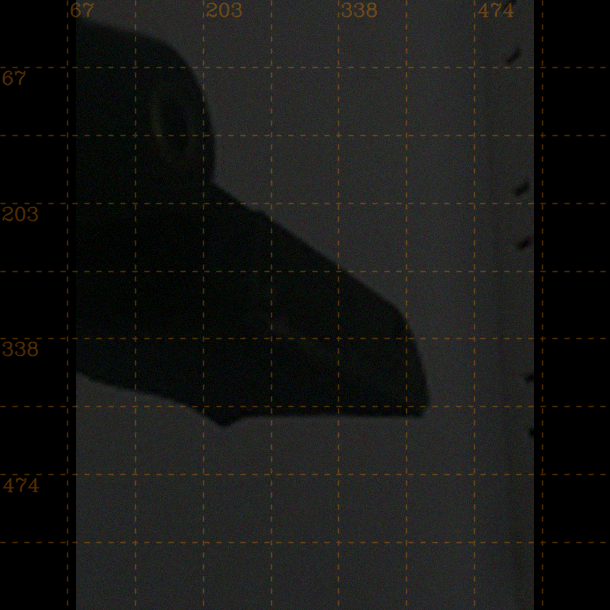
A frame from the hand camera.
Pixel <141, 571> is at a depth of 197 mm.
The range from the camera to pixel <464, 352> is 235 mm.
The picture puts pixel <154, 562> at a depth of 198 mm.
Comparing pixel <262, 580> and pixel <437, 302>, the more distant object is pixel <437, 302>.
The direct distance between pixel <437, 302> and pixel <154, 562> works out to 90 mm.
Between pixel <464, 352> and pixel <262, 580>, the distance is 73 mm.
